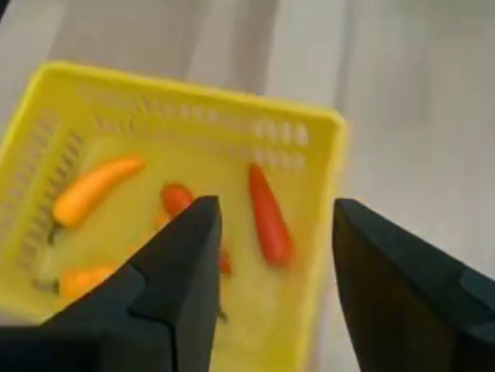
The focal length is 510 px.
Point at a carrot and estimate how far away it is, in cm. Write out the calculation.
Pixel: (94, 185)
Endpoints: (57, 220), (128, 156)
Size in the image = sqrt((128 - 57)**2 + (220 - 156)**2) = 96 px
Real size ~ 4.8 cm
Depth = focal length * real size / size in the image = 510 * 4.8 / 96 = 25.5 cm
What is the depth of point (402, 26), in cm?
30.8
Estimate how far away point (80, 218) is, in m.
0.264
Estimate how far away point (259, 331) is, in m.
0.238
